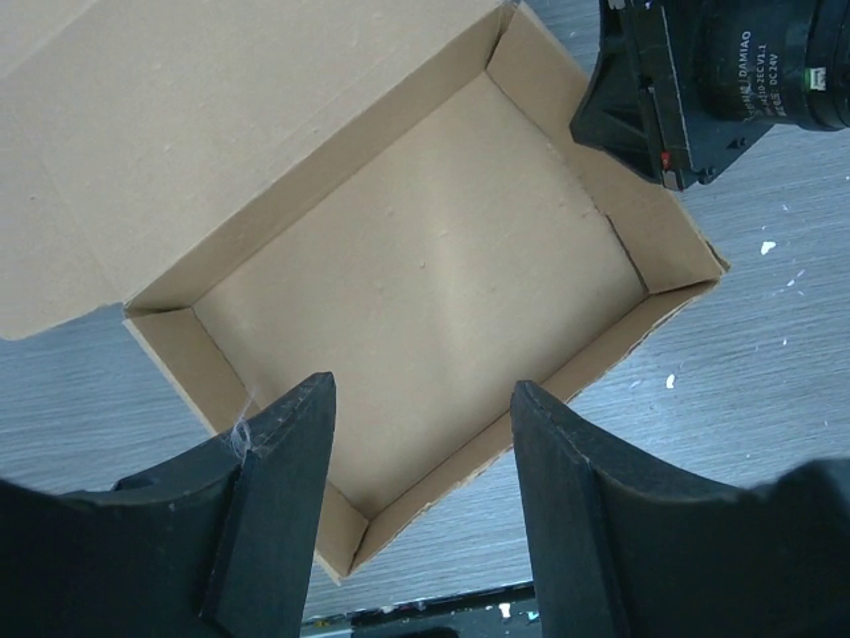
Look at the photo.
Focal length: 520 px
Looking down the gripper's axis, how far ahead of the tips is the box located at x=349, y=189? -> 18.9 cm.
is the box located at x=349, y=189 left of the jaws -> Yes.
